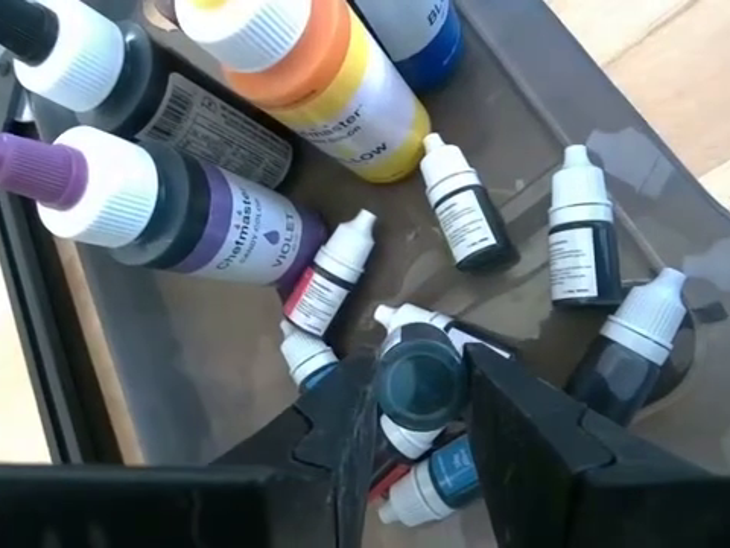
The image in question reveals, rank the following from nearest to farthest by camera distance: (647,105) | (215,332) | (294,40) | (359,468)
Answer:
(359,468), (294,40), (647,105), (215,332)

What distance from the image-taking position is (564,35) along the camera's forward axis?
16.9 centimetres

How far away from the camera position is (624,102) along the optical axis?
0.16 metres

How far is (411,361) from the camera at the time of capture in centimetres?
9.6

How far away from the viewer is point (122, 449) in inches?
9.05

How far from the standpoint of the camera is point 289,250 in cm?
17.1

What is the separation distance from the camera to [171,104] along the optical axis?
15.2 centimetres

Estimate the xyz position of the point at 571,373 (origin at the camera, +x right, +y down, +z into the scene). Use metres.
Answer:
(0.065, 0.032, 0.156)

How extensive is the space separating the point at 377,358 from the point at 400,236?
3.68 inches

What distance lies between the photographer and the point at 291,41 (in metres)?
0.11

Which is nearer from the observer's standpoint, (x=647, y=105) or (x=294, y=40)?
(x=294, y=40)

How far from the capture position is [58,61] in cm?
13.2

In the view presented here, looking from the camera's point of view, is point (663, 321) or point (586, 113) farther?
point (586, 113)

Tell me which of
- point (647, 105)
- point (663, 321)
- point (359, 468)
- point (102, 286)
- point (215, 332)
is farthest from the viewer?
point (102, 286)

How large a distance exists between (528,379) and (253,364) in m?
0.14

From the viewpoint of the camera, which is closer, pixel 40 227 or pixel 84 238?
pixel 84 238

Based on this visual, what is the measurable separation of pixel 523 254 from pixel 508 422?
101 mm

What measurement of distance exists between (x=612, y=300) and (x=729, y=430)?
0.05m

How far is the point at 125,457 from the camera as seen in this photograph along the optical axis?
0.23 m

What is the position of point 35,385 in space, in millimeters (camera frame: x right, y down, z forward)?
(-162, 55, 237)

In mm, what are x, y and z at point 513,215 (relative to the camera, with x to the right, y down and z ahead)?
(51, -20, 170)

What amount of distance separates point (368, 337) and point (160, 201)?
0.09m

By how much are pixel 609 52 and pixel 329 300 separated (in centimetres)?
12.6
